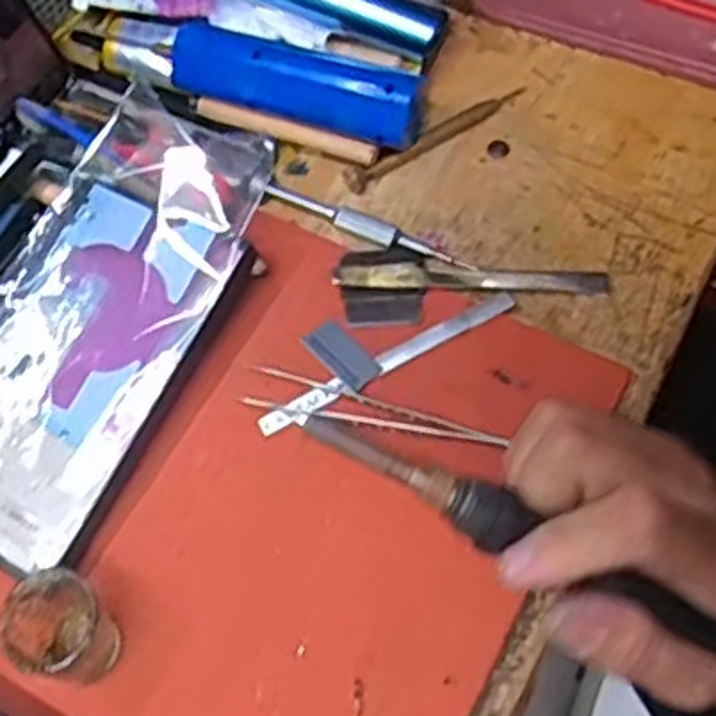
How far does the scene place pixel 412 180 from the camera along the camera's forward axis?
497 mm

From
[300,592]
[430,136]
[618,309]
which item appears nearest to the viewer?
[300,592]

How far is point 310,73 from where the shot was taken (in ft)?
1.537

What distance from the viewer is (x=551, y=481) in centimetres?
33.0

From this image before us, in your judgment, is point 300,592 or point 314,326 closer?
point 300,592

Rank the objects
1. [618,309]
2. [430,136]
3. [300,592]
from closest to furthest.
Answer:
[300,592], [618,309], [430,136]

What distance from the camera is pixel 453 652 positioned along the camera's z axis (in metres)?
0.396

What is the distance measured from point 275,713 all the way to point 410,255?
0.676 ft

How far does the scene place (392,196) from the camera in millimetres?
494

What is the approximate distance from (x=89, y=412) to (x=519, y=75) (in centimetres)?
28.1

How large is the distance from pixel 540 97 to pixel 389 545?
0.249 metres

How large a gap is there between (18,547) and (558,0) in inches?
16.36

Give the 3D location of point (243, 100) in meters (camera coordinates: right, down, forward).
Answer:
(-0.058, -0.130, 0.488)

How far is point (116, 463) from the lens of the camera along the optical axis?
423 mm

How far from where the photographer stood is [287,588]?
1.343ft

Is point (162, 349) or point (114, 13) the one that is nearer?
point (162, 349)

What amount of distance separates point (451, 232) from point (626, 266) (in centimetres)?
8.2

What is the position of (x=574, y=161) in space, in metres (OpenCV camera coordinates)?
(0.106, -0.098, 0.494)

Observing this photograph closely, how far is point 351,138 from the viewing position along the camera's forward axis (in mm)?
480

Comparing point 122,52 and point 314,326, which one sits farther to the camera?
point 122,52

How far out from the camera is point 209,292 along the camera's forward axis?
44.0 cm

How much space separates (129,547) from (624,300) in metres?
0.241

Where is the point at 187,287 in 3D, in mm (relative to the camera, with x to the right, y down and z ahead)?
(-77, -32, 443)
